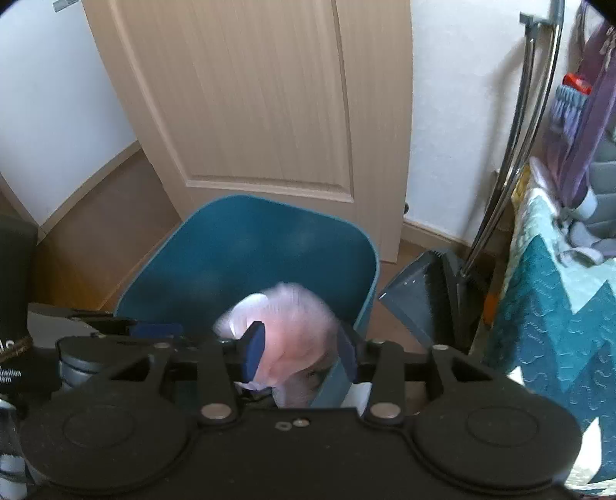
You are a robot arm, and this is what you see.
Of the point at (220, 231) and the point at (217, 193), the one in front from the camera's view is the point at (220, 231).
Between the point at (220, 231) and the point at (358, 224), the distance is 17.9 inches.
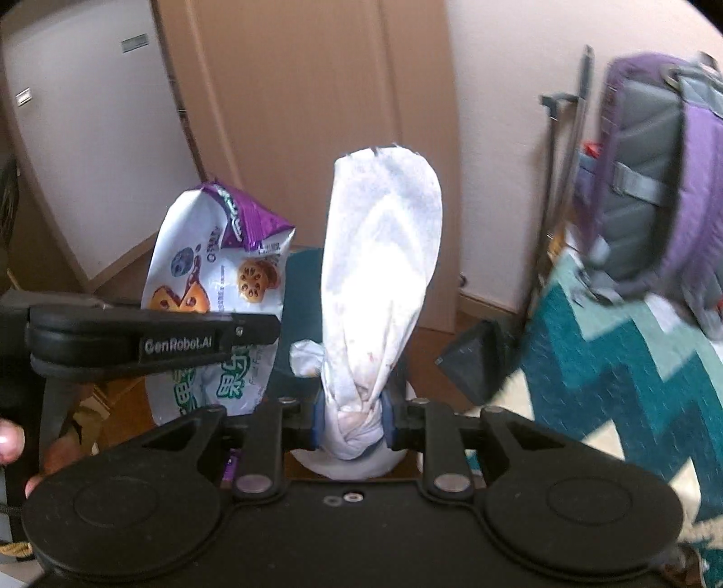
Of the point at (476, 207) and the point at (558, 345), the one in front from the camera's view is the point at (558, 345).
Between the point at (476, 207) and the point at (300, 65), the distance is 21.4 inches.
